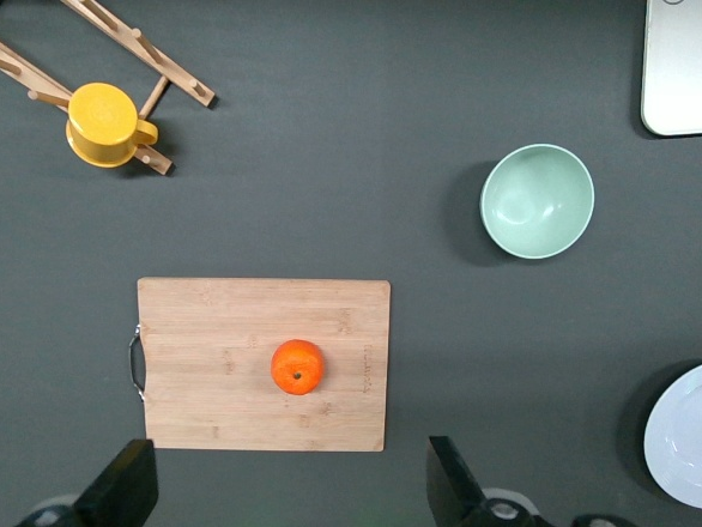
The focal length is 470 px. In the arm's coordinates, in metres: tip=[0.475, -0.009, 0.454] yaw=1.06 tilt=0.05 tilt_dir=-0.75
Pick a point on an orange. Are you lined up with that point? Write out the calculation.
Orange: pixel (298, 359)
Spot straight below the gripper: (318, 292)
Gap right in the image ~ -0.025 m
Gap up in the image ~ -0.076 m
Image right, in the arm's axes = (cos(yaw), sin(yaw)) = (cos(1.06), sin(1.06)) = (0.489, 0.872)
Image up, in the arm's axes = (-sin(yaw), cos(yaw)) = (-0.872, 0.489)
Move = gap right * image right + gap up * image up = -0.025 * (0.489, 0.872) + (-0.076) * (-0.872, 0.489) = (0.054, -0.059) m
Goal = tip + move = (0.475, -0.009) + (0.054, -0.059) = (0.529, -0.068) m
Length of the move = sqrt(0.054**2 + (-0.059)**2) = 0.080 m
Lined up (within 0.02 m)? 0.080 >= 0.02, so no
